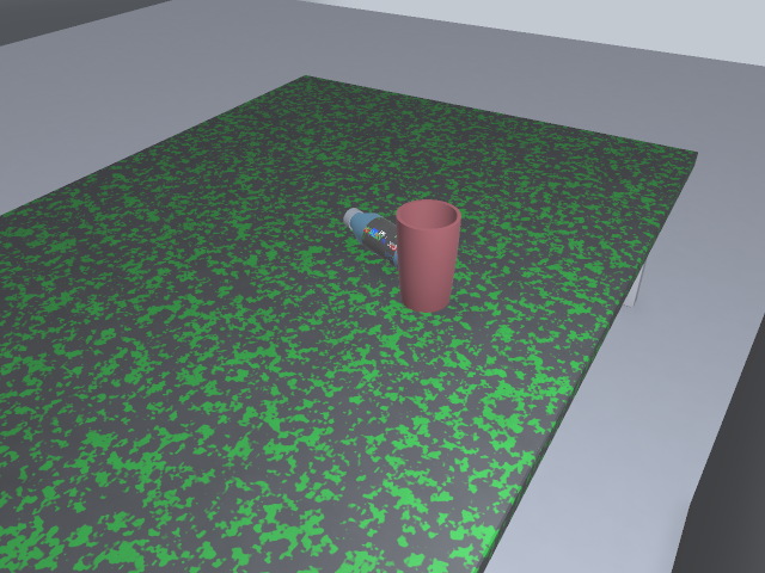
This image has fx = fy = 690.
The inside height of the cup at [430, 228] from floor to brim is 11.2 centimetres.
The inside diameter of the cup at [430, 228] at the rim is 6.7 centimetres.
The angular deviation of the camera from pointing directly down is 55 degrees.
